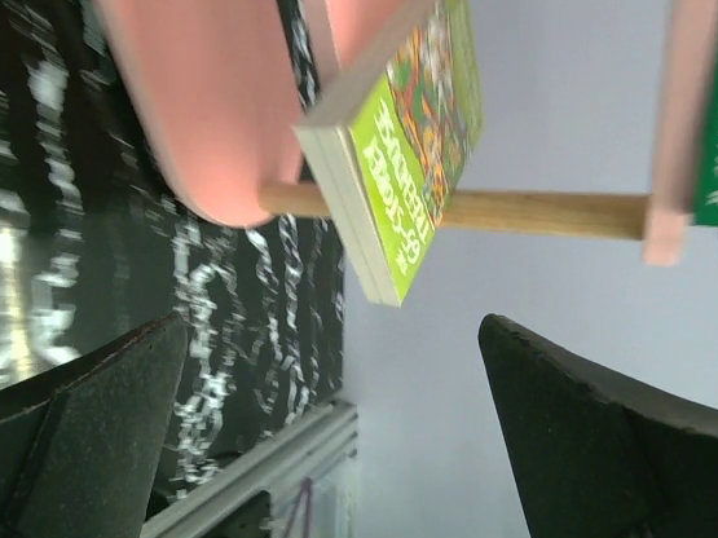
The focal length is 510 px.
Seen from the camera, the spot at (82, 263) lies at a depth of 355 mm.
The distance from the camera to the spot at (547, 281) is 587 mm.
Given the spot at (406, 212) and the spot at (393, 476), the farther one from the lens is the spot at (393, 476).
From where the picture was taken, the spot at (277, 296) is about 563 mm away.
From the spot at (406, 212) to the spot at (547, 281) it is 355 mm.
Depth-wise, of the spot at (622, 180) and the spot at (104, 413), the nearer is the spot at (104, 413).
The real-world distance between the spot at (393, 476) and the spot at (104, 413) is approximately 705 mm.
